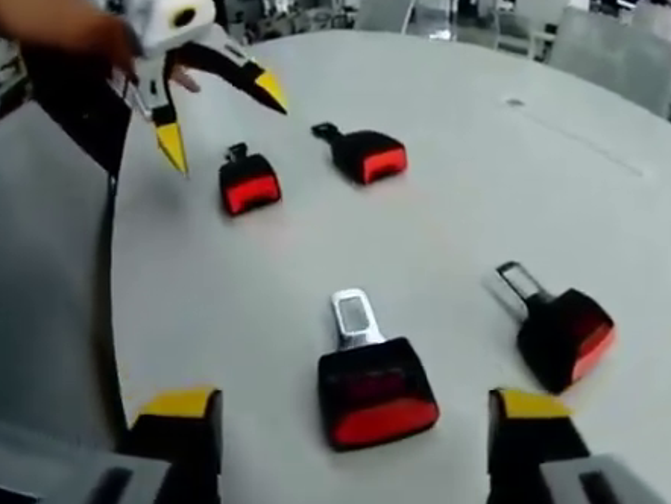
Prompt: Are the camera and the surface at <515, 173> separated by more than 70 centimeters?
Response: No

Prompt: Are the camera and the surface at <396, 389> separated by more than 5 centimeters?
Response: Yes

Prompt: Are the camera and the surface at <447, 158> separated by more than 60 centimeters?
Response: No

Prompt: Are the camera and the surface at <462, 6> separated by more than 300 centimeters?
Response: Yes

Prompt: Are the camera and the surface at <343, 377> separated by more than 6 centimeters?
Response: Yes

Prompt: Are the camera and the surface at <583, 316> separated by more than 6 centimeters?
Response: Yes

